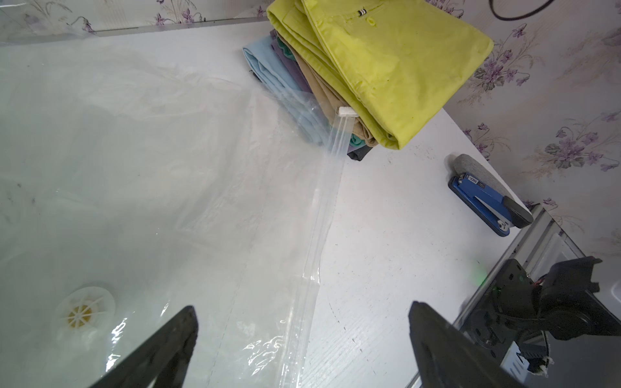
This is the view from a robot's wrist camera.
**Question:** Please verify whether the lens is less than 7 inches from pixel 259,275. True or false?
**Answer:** false

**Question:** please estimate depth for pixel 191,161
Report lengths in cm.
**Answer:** 33.7

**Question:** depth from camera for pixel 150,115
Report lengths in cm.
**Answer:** 34.7

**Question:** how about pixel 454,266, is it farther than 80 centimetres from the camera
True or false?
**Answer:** false

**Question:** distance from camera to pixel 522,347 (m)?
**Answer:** 0.364

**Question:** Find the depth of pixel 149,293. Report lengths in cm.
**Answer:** 26.2

